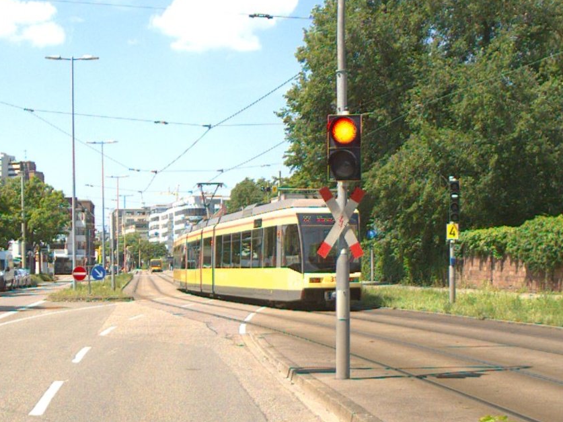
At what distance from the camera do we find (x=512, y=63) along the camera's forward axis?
54451 mm

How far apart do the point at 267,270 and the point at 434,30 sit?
24.3m

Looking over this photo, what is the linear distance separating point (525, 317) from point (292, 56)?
125 feet

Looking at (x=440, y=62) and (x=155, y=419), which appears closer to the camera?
(x=155, y=419)

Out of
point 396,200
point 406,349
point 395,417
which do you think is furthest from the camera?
point 396,200

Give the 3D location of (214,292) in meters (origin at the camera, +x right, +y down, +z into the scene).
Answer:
(-2.73, 3.19, 44.35)

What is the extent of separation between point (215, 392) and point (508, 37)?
43.1 metres

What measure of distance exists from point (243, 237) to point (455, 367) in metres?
24.9

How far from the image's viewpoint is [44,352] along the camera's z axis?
18.2 meters

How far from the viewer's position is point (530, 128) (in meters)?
50.6

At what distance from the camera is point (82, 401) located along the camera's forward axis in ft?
38.7

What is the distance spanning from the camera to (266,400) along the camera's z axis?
11740 millimetres

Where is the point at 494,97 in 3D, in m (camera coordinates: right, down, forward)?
(9.60, -4.92, 50.81)

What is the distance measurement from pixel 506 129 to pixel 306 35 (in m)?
14.0

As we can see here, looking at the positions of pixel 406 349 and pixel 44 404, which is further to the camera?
pixel 406 349

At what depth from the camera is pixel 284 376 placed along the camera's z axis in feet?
47.2

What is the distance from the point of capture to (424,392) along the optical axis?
11.7m

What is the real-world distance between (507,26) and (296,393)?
1717 inches

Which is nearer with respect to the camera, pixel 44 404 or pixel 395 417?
pixel 395 417

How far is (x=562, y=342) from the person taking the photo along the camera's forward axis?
1829 centimetres

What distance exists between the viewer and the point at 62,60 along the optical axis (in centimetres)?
4767

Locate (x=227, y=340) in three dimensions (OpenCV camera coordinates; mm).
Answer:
(-1039, 2351, 20601)

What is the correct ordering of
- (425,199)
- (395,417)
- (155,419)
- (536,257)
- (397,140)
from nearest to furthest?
(395,417), (155,419), (536,257), (425,199), (397,140)
